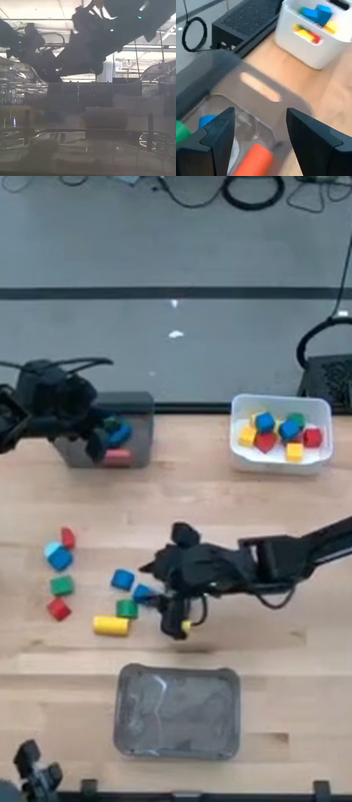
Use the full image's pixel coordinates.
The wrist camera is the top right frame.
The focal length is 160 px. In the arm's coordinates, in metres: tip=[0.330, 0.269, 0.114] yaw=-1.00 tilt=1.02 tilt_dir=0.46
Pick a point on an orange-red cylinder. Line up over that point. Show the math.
Orange-red cylinder: at (255, 156)
Where the gripper would land: (237, 161)
Error right in the picture: about 0.016 m
Error up in the picture: about -0.003 m
Picture right, in the arm's axes = (cos(yaw), sin(yaw)) = (cos(-1.00), sin(-1.00)) = (0.540, -0.841)
Picture up, in the arm's axes = (-sin(yaw), cos(yaw)) = (0.841, 0.540)
Move = error right * picture right + error up * picture up = 0.016 * (0.540, -0.841) + (-0.003) * (0.841, 0.540) = (0.006, -0.015) m
New position = tip + move = (0.330, 0.269) + (0.006, -0.015) = (0.336, 0.254) m
Length of the move = sqrt(0.006^2 + (-0.015)^2) = 0.016 m
Lined up before moving (within 0.02 m)? 0.016 < 0.02, so yes
